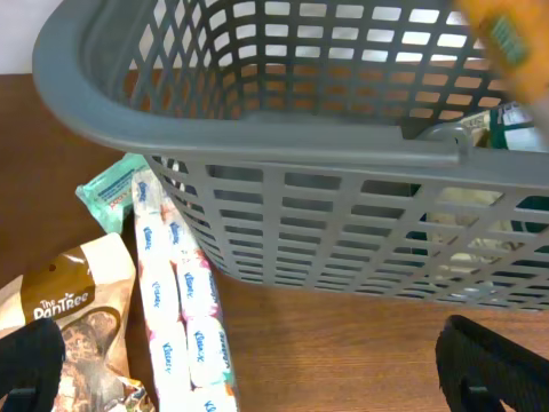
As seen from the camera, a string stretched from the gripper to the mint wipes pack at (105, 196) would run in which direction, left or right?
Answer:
left
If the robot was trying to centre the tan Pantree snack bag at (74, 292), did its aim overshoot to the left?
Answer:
no
